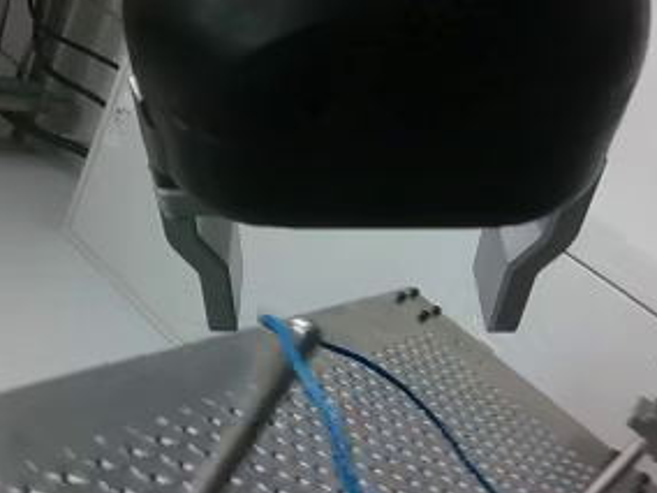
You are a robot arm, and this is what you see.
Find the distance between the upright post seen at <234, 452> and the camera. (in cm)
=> About 24.7cm.
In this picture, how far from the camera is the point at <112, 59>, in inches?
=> Roughly 75.2in.
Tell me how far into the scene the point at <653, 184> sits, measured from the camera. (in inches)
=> It's roughly 46.2in from the lens.
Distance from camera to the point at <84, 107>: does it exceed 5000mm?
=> No
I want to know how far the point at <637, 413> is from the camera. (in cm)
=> About 44.3cm from the camera.
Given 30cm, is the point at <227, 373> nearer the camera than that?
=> No
